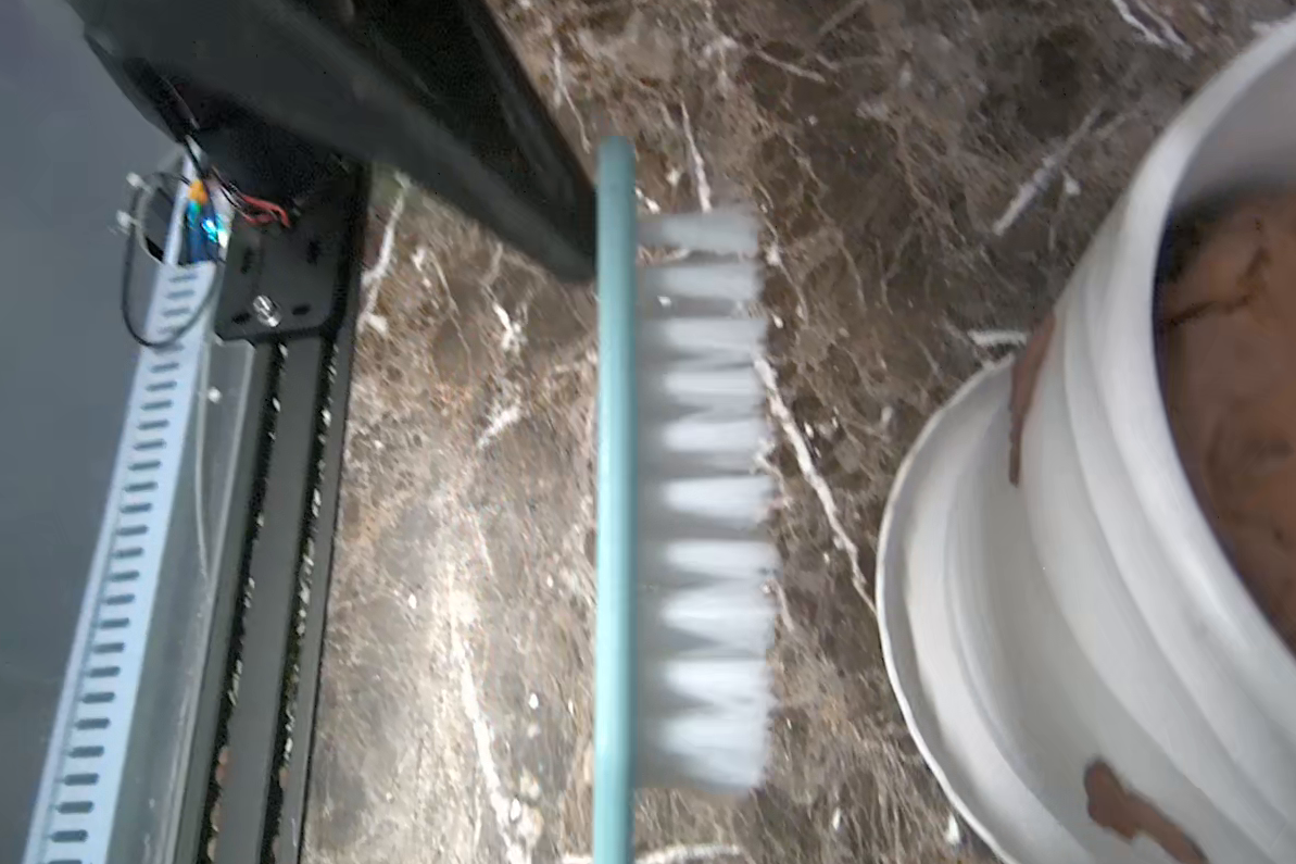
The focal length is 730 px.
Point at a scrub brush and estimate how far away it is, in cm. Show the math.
Pixel: (686, 559)
Endpoints: (596, 626), (773, 629)
Apparent span = √((773 - 596)² + (629 - 626)²) = 177 px
Actual span ≈ 2.0 cm
Depth = focal length × actual span / apparent span = 730 × 2.0 / 177 = 8.2 cm
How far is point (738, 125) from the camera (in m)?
0.404
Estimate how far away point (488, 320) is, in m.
0.386
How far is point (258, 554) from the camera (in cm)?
36.0
